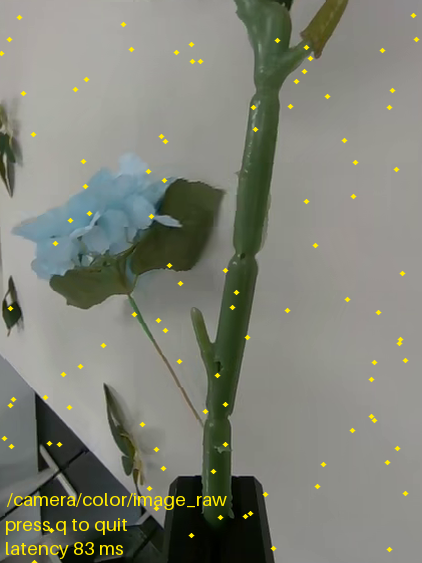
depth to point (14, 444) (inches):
118.2
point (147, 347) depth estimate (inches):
18.0
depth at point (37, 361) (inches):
29.2
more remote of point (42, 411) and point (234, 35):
point (42, 411)
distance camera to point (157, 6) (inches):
14.4
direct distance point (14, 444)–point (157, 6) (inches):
133.2
